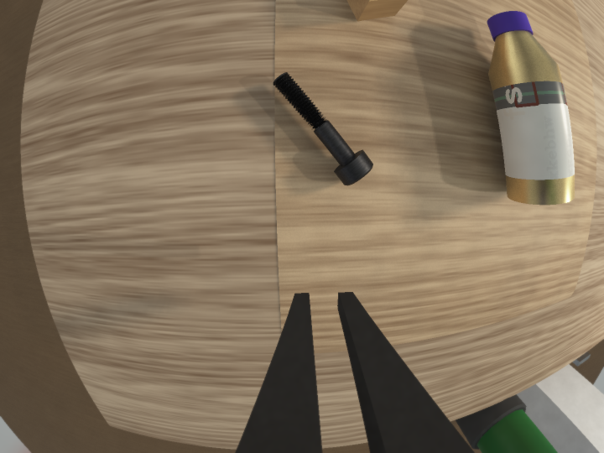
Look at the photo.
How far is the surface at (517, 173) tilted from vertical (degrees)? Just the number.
0
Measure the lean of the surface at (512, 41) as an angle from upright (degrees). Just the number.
27
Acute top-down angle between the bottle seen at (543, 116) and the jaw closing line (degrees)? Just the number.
77
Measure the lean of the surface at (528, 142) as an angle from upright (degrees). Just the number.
23
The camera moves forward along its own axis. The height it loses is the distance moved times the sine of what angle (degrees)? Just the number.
76
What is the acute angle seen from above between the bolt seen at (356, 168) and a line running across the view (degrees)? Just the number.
51
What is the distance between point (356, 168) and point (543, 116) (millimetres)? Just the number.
115
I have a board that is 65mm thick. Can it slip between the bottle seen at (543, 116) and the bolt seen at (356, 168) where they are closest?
yes
